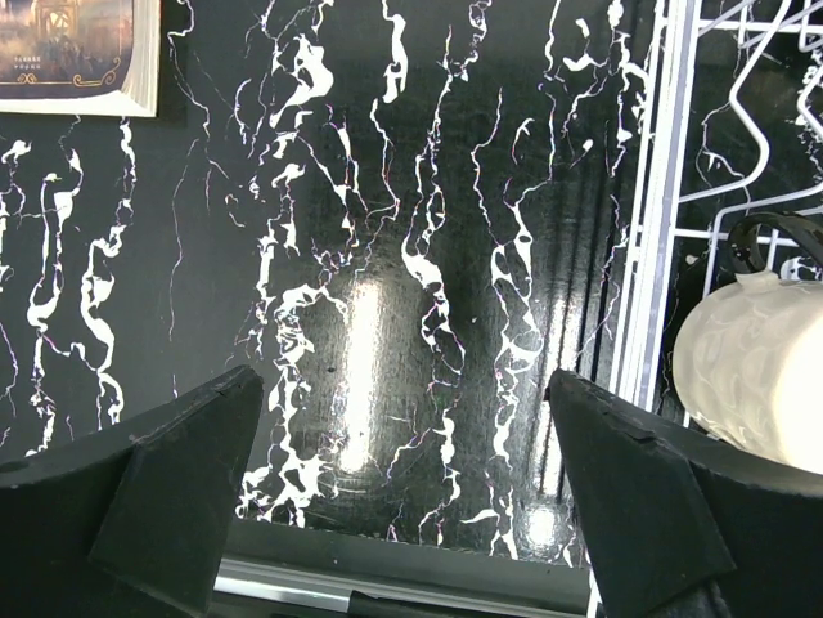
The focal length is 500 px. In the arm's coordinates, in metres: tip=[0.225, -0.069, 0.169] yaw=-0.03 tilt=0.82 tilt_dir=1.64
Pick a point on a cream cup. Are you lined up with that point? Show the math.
Cream cup: at (759, 374)
Going straight down, the gripper lands at: (436, 332)
Error right in the picture ≈ 0.133 m
Error up in the picture ≈ -0.004 m
Picture right, in the arm's axes = (cos(yaw), sin(yaw)) = (cos(-0.03), sin(-0.03)) = (1.000, -0.030)
Picture up, in the arm's axes = (-sin(yaw), cos(yaw)) = (0.030, 1.000)
Move = error right * picture right + error up * picture up = 0.133 * (1.000, -0.030) + (-0.004) * (0.030, 1.000) = (0.133, -0.008) m
Target = tip + move = (0.225, -0.069) + (0.133, -0.008) = (0.358, -0.077) m
Length of the move = sqrt(0.133^2 + (-0.008)^2) = 0.133 m
Lined up (within 0.02 m)? 0.133 >= 0.02, so no
